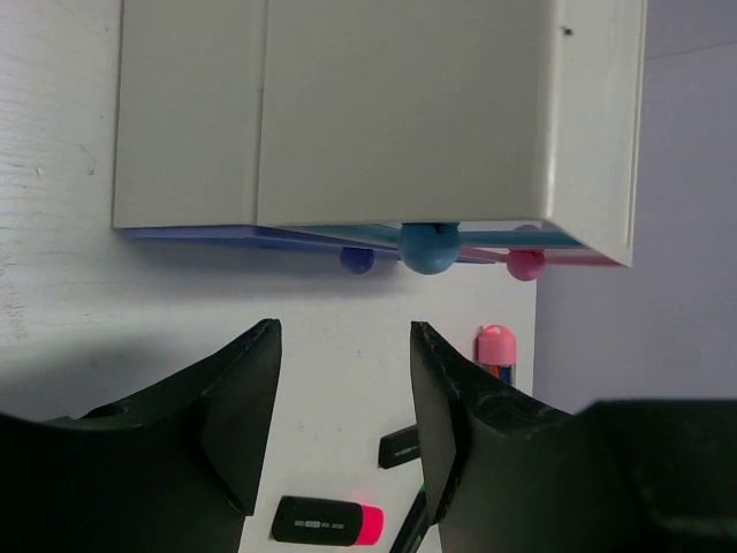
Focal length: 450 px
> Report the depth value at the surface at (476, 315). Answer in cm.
51.6
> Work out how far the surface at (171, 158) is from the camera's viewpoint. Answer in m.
0.149
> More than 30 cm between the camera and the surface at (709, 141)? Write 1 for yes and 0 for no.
1
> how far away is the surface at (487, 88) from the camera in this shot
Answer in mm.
85
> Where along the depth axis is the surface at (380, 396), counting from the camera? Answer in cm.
35.0
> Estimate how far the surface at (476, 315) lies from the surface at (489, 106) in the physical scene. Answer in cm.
45.0
